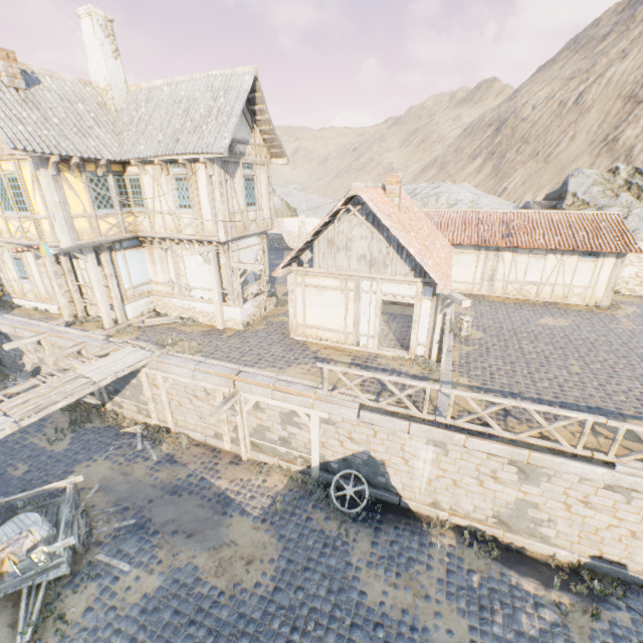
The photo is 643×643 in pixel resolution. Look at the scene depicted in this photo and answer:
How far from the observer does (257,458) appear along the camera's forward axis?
11805 millimetres

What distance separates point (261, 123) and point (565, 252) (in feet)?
53.4

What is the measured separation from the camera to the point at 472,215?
1961cm

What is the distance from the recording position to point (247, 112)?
1317 centimetres

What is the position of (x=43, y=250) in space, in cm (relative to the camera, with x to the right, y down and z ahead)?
(-963, -245, 1114)

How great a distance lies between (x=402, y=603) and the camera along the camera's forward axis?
778 cm

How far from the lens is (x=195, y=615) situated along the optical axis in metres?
7.58

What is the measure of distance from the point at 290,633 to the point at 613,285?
20.2m

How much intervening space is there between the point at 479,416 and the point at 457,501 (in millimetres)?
2618

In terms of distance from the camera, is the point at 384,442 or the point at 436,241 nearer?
the point at 384,442

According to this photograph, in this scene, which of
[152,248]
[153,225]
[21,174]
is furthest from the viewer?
[152,248]

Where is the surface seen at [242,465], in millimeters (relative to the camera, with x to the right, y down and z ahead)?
(-2850, 5210, 11617)

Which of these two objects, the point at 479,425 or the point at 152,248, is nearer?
the point at 479,425

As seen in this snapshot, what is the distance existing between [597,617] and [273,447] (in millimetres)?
9270

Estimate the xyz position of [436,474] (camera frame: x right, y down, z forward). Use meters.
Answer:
(3.31, 4.41, 9.25)

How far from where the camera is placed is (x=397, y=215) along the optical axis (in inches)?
441

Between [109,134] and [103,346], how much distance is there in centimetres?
848

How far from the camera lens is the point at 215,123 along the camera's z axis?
1166 centimetres

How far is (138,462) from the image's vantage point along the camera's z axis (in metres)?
11.8

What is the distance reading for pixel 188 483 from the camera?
10922mm

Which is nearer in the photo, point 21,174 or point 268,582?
point 268,582

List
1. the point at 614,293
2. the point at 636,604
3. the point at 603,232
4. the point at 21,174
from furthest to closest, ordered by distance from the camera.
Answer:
the point at 614,293 > the point at 603,232 > the point at 21,174 > the point at 636,604

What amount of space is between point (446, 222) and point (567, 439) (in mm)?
14509
